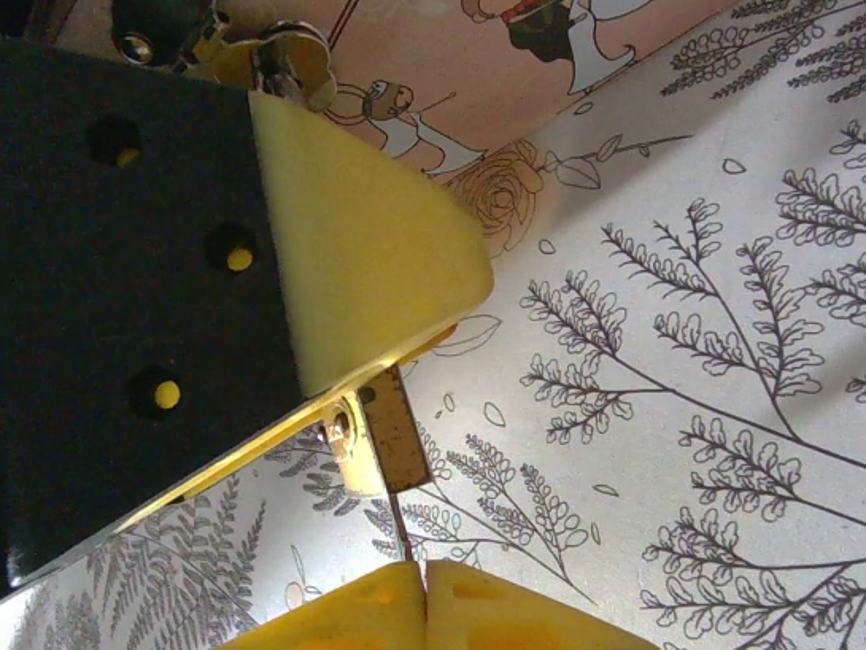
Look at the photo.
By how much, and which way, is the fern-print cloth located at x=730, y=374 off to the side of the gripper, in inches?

Right by 2.0 inches.

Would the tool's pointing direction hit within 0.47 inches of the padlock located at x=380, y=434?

No.

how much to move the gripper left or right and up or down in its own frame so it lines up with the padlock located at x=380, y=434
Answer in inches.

Left by 0.2 inches, then up by 0.9 inches.

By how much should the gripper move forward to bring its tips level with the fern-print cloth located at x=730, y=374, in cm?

Roughly 2.0 centimetres.

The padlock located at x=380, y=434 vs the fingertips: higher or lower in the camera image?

Higher.

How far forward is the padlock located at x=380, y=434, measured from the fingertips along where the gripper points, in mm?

Roughly 8 millimetres.

